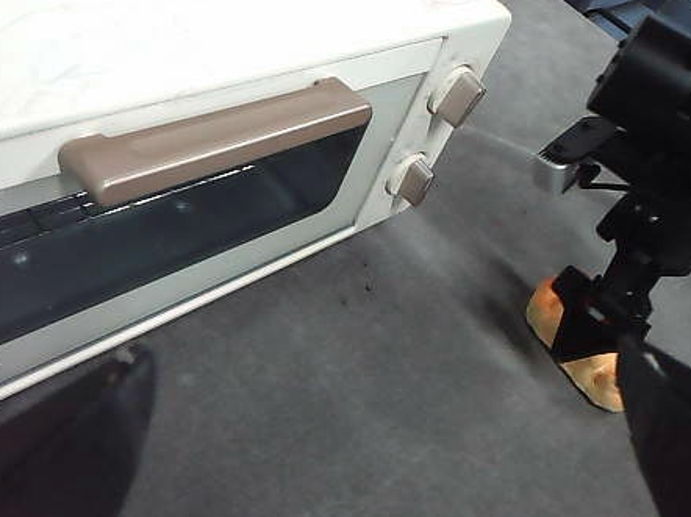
the bread L-R distance from jaws (m; use signs: + is right): 0.143
the bread camera range (m): 0.496
